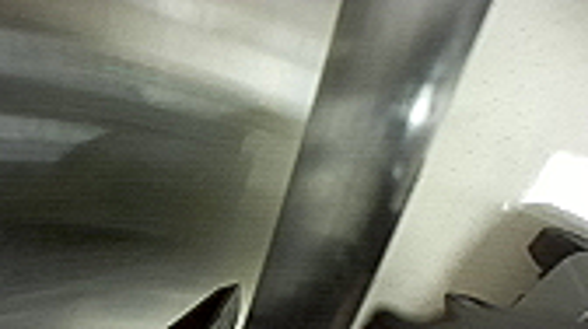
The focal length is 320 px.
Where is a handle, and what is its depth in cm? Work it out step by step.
Position in the image: (369, 159)
Edges: (305, 137), (412, 182)
Size in pixels = √((412 − 305)² + (182 − 137)²) = 116 px
True size ≈ 3.6 cm
Distance = focal length × true size ÷ size in pixels = 320 × 3.6 ÷ 116 = 9.9 cm
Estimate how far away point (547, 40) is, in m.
0.62
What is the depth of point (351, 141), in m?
0.10
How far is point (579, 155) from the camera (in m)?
0.63
